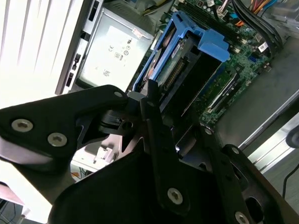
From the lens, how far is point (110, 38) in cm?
28.5

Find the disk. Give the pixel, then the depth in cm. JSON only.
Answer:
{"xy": [185, 60], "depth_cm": 12.7}

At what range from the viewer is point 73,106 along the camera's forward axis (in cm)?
8.6

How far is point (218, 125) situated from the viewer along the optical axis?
50.1 cm

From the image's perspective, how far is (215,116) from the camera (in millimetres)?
506

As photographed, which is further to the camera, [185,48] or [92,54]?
[92,54]

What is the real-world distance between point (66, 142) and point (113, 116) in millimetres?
39

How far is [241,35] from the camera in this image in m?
0.397

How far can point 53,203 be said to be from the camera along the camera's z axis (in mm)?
61

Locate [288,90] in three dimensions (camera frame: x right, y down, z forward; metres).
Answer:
(0.242, -0.038, 0.339)

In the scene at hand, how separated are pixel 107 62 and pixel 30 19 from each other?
0.846 ft

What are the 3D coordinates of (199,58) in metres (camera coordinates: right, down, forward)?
(0.031, -0.033, 0.123)

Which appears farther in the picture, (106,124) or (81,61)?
(81,61)

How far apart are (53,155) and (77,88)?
279mm

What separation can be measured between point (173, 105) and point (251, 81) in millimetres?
391

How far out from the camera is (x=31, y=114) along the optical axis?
7.3 cm

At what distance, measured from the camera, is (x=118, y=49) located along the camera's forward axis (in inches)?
11.56
